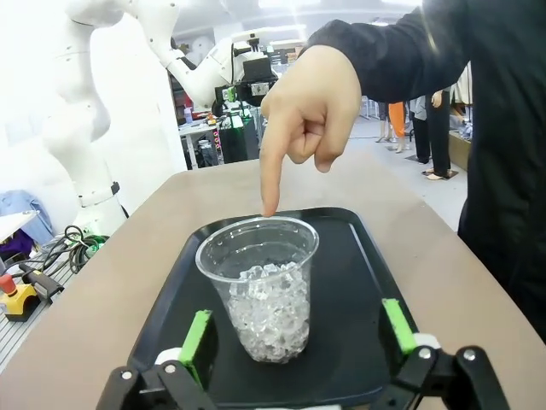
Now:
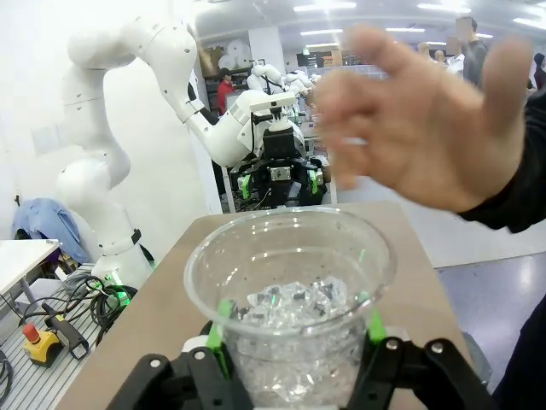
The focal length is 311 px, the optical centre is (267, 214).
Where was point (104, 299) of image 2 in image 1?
[83, 250]
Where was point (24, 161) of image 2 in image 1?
out of view
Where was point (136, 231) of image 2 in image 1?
[115, 183]
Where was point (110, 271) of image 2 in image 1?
[89, 223]
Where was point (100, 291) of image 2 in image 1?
[79, 242]
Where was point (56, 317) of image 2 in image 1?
[34, 272]
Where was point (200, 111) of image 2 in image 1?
[181, 58]
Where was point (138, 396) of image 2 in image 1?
on the gripper
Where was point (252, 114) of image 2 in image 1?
[233, 46]
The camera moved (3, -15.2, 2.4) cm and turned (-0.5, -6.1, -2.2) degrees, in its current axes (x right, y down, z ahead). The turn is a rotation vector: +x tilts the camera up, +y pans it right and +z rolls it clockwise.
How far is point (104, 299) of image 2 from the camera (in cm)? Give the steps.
Same point in image 1: (83, 250)
Lens distortion: too large to triangulate
Estimated depth ~ 71.1 cm
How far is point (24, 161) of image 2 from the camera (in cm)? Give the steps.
Same point in image 1: out of view, so can't triangulate
Estimated depth ~ 200.7 cm
